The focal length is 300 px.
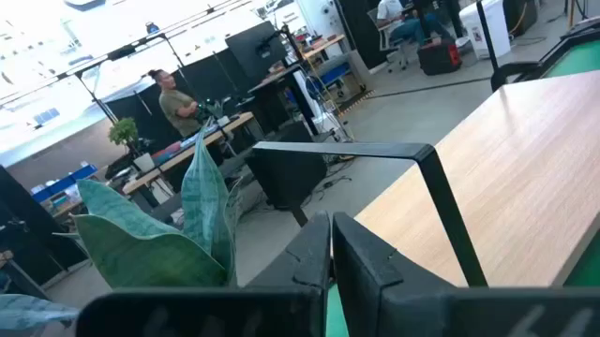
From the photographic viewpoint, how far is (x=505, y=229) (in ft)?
0.780

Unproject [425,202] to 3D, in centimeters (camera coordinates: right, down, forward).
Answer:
(14.0, 3.5, 34.6)

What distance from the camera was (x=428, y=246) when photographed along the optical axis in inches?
11.30

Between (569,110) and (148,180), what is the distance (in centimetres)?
250.0

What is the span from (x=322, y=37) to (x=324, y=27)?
171 millimetres

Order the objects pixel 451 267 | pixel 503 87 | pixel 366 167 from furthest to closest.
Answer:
pixel 366 167 > pixel 503 87 > pixel 451 267

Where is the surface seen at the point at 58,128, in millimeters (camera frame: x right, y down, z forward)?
(-2700, -476, 3322)

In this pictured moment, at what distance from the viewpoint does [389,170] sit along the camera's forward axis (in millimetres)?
2411

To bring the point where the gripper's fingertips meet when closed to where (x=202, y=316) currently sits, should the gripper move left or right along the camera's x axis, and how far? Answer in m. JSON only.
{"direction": "left", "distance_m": 0.022}

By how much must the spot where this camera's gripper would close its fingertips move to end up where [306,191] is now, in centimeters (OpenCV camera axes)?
(2.1, 16.1, 266.0)

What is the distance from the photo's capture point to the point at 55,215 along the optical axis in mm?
3475

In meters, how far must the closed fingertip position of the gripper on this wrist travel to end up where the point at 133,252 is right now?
0.082

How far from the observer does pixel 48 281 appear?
349.5 centimetres

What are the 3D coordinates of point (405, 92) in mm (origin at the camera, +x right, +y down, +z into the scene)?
(1339, -1037, 3944)

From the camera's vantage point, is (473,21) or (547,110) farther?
(473,21)

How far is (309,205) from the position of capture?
101.90 inches

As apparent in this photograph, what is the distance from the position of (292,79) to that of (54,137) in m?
2.712

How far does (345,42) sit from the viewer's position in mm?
4812

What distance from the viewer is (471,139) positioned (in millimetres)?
391

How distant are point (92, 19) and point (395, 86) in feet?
12.481

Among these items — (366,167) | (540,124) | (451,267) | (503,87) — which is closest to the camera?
(451,267)

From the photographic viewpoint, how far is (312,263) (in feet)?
0.222

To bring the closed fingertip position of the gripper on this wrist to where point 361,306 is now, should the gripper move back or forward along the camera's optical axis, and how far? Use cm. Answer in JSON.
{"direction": "back", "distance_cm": 4.0}

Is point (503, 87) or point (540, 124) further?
point (503, 87)

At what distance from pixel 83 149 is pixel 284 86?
246.2 cm

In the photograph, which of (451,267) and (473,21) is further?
(473,21)

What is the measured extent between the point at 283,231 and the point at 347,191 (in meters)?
0.602
